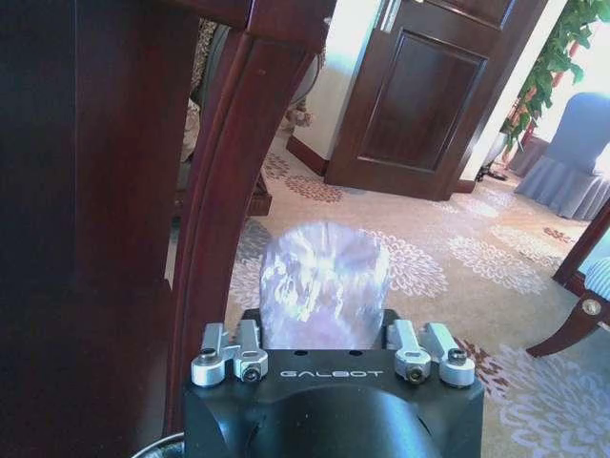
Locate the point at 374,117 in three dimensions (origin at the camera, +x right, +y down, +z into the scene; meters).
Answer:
(0.370, -0.572, 1.876)

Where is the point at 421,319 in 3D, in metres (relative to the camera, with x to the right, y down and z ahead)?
(0.373, 0.270, 1.146)

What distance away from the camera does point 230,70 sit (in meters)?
0.32

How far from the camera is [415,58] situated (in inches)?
69.31

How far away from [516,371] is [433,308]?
284 millimetres

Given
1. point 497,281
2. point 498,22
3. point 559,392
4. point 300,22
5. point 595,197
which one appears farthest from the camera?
point 595,197

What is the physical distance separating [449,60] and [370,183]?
28.00 inches

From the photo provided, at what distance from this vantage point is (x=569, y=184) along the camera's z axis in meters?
2.78

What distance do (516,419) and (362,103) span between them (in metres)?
1.45

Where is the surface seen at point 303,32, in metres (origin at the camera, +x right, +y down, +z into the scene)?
(0.002, -0.157, 0.294)

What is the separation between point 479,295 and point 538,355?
0.959 feet

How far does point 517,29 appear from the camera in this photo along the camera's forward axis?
5.978ft

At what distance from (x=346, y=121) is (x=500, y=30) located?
0.86m

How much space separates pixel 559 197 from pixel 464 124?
1.40 metres

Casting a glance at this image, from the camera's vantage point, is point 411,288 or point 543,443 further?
point 411,288

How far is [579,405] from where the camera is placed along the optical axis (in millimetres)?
999

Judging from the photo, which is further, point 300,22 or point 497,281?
point 497,281

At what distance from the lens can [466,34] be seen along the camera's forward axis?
176.3 cm

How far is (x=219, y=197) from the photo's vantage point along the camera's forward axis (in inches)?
15.64

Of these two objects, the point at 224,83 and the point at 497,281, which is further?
the point at 497,281

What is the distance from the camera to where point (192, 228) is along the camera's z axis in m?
0.41

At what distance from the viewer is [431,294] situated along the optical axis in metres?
1.29

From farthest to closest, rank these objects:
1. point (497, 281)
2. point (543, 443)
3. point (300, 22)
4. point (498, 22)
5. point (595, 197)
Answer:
point (595, 197) → point (498, 22) → point (497, 281) → point (543, 443) → point (300, 22)
